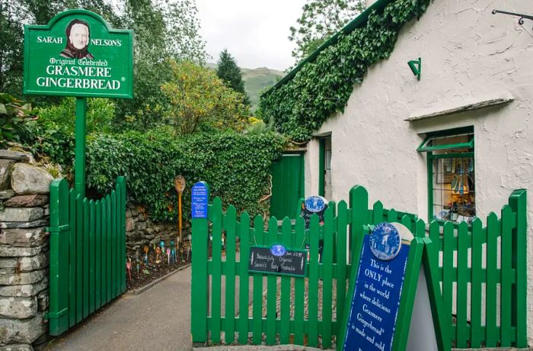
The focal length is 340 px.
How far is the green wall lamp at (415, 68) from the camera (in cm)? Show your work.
Endpoints: (412, 59), (419, 80)
True size ≈ 31.2 cm
Size in pixels = √((419 - 412)² + (80 - 59)²) = 22 px
Distance from the camera = focal length · true size / size in pixels = 340 · 31.2 / 22 = 482.2 cm
